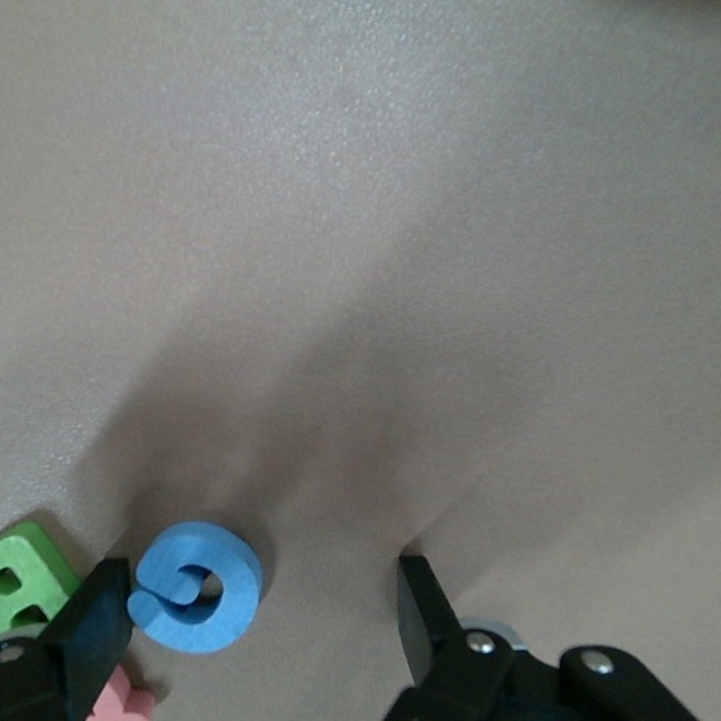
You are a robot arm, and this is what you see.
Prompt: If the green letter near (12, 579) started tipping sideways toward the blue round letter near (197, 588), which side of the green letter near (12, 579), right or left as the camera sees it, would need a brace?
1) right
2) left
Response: 1

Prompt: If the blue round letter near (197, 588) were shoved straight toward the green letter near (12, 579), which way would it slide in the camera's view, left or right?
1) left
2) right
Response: 1

